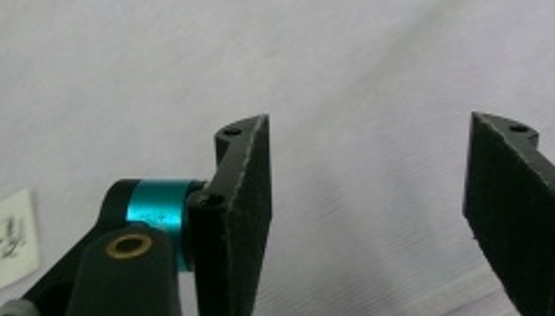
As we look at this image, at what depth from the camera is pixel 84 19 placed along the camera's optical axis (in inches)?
8.43

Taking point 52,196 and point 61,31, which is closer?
point 52,196

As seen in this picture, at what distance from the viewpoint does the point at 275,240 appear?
0.147 meters

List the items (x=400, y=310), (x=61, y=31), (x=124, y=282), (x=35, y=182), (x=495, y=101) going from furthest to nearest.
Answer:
(x=61, y=31) > (x=35, y=182) > (x=495, y=101) > (x=400, y=310) > (x=124, y=282)

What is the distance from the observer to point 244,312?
8.2 centimetres

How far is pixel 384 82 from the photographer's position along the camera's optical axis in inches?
6.55

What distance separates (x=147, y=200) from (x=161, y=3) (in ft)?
0.489

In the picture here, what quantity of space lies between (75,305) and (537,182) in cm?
6.6

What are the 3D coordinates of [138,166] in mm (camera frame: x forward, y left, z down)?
(170, 45, 2)

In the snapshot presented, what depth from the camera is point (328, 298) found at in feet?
0.444

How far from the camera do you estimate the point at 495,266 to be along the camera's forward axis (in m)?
0.088

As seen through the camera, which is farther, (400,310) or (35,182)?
(35,182)

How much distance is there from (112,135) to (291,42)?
7.1cm

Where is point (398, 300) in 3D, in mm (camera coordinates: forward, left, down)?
(131, -32, 37)

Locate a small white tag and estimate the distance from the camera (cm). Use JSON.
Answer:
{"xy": [8, 233], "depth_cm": 16.5}

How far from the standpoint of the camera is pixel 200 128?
0.173 metres

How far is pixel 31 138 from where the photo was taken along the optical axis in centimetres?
18.6

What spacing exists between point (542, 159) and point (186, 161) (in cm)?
11.3
